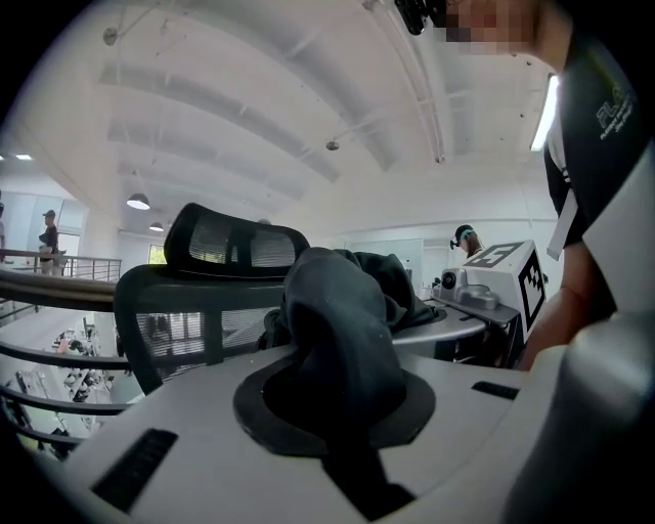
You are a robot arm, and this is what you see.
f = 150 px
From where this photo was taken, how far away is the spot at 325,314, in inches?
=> 3 in
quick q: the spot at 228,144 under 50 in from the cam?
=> No
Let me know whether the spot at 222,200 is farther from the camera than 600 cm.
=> No
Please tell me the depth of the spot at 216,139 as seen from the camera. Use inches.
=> 89 in
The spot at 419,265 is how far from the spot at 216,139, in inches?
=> 230 in
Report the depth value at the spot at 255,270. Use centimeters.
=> 38 cm
